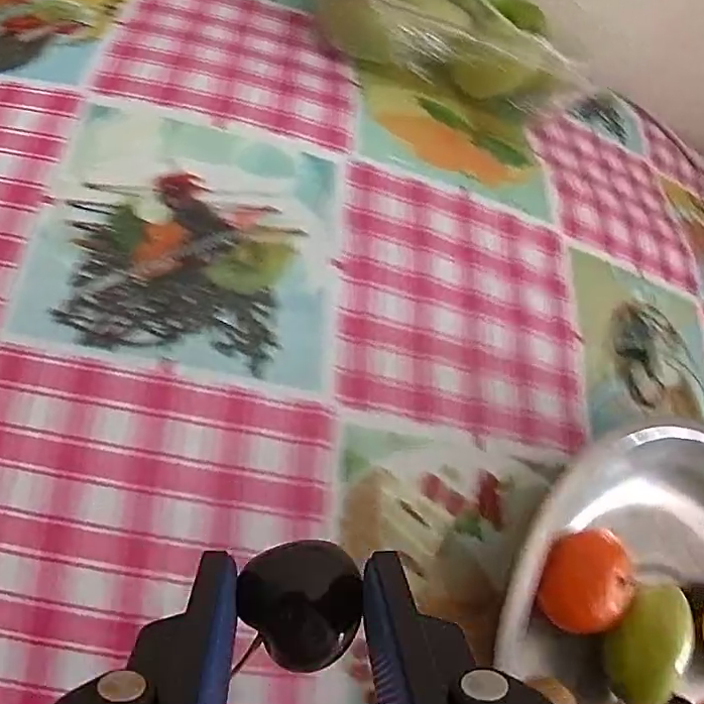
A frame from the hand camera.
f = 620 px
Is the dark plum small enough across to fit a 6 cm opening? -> yes
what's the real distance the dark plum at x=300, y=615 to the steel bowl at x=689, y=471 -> Estimated: 23 cm.
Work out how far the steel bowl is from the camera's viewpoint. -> I'd say 25 cm.
